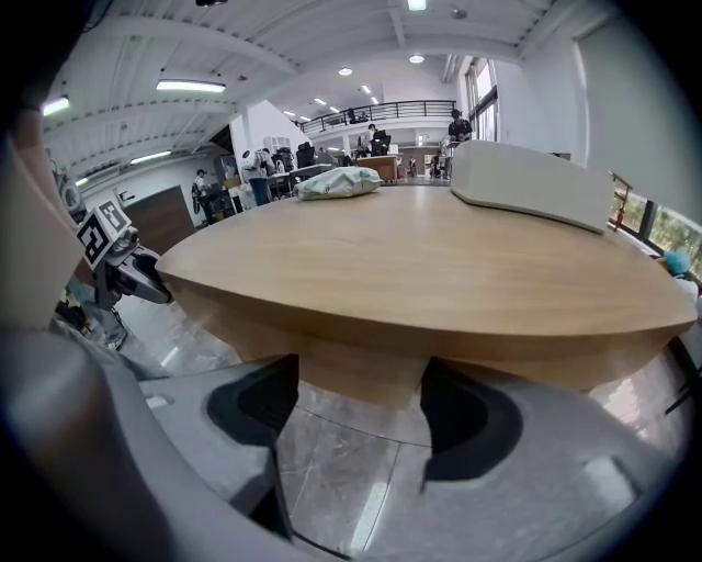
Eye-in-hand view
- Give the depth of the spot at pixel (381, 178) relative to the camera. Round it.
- about 246 centimeters
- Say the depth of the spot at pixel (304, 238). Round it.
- about 13 centimeters
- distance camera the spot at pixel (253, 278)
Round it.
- about 8 centimeters
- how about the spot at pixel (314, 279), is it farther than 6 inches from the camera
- no
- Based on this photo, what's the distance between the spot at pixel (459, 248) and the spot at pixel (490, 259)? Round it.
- about 2 centimeters
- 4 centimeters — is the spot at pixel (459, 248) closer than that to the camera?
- no
